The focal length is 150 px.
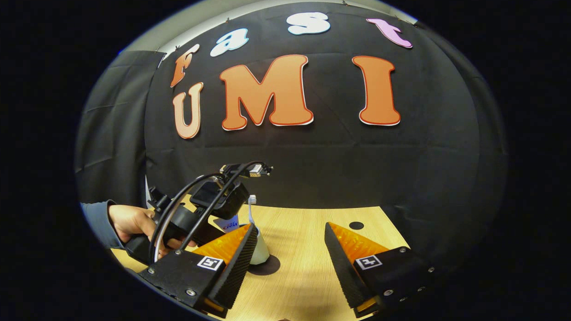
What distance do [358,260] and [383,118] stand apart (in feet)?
1.572

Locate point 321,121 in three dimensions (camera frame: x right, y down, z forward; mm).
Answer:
(115, -142, 449)

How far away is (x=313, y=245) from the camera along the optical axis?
0.358 m

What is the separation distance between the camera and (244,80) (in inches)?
18.52

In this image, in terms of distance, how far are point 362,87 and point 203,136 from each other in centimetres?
69.5

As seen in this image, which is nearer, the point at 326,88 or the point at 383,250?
the point at 383,250

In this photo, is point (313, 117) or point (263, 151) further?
point (263, 151)

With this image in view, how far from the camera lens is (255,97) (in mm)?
476

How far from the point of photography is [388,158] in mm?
424

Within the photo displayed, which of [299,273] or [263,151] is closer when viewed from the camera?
[299,273]

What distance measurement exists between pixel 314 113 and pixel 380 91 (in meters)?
0.247

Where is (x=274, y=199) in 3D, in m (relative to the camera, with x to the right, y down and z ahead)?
(-0.048, 0.191, 0.613)

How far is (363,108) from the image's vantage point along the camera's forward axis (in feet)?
1.292

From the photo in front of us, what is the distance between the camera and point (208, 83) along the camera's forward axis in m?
0.530

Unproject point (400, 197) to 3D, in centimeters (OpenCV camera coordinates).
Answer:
(47.0, 16.9, 44.5)

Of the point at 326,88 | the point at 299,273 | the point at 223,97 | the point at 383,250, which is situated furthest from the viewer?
the point at 223,97

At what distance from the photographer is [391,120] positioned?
0.376m

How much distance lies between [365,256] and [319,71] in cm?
51.8

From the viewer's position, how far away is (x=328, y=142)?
1.537ft

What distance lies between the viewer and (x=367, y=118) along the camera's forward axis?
1.316 ft

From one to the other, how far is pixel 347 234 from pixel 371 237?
36.7cm

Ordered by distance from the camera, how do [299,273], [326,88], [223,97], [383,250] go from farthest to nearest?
[223,97], [326,88], [299,273], [383,250]

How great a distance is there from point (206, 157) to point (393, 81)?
2.851 ft
